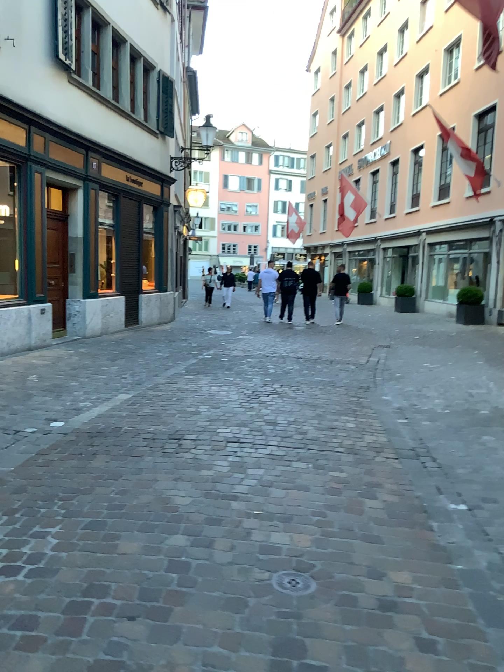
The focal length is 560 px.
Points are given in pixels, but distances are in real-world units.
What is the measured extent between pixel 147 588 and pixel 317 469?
1.68m

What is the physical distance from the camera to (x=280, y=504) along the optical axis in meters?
3.08

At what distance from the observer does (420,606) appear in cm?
221

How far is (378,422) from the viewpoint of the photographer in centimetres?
489

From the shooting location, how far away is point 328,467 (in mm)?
3715

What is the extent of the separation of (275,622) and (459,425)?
11.1ft

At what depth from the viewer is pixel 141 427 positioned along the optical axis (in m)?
4.46

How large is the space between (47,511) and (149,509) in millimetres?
529

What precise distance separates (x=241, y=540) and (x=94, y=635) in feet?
2.87

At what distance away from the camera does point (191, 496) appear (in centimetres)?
313

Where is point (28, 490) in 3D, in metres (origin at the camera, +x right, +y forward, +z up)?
(-1.27, 3.19, -0.93)

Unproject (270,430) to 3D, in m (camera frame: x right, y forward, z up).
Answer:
(0.16, 4.51, -0.82)

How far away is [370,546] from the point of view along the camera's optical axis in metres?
2.68

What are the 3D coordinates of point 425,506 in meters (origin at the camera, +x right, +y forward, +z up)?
(0.99, 3.18, -1.01)

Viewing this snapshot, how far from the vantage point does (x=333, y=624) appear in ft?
6.69

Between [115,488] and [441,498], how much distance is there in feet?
6.27

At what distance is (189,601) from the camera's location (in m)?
2.13
